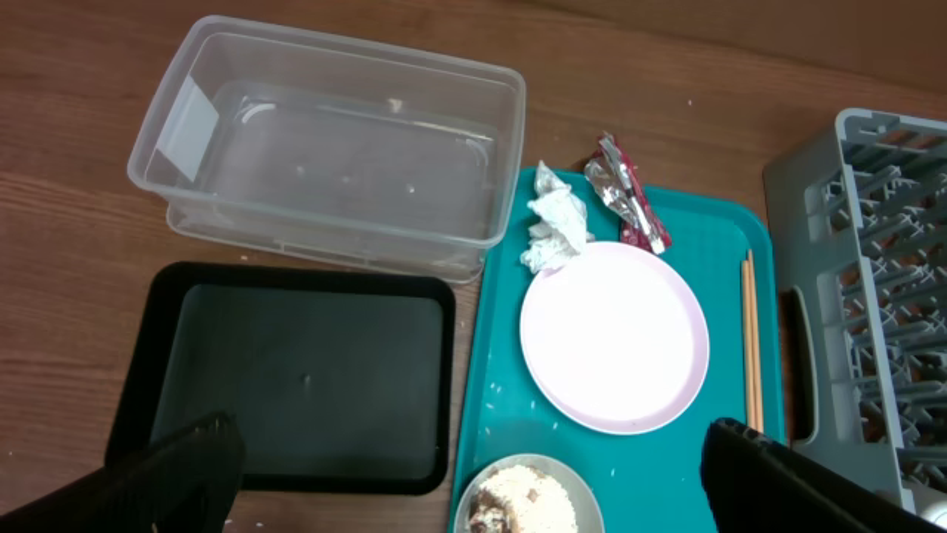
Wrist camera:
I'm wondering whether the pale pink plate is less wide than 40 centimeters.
Yes
